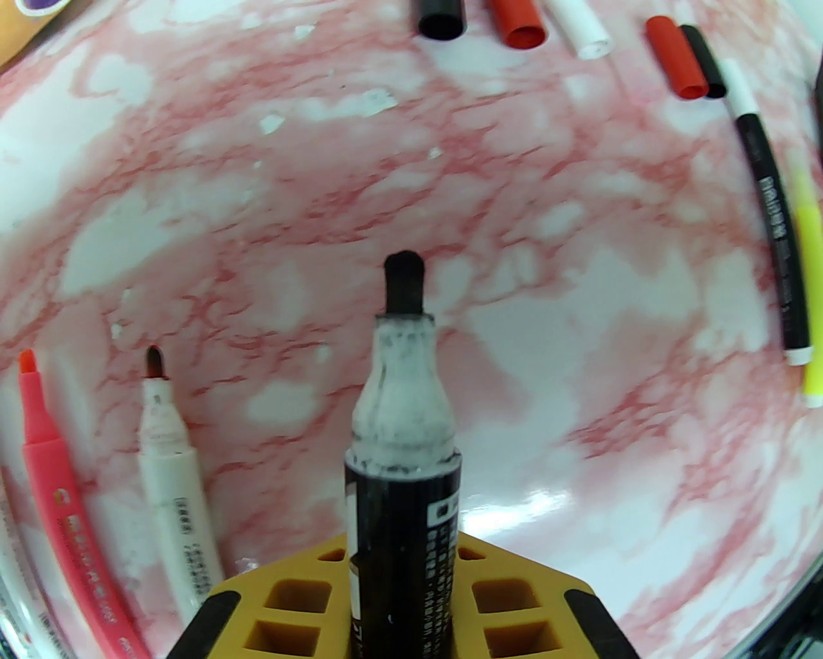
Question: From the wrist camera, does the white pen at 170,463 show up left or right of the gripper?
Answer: left

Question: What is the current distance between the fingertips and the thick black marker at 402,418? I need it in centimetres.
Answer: 6 centimetres

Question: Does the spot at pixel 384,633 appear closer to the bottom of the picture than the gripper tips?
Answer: yes

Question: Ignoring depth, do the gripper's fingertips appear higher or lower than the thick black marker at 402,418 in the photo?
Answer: lower

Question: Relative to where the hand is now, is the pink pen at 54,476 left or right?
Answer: left

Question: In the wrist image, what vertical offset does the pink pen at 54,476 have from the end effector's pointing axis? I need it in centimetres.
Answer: up by 1 centimetre

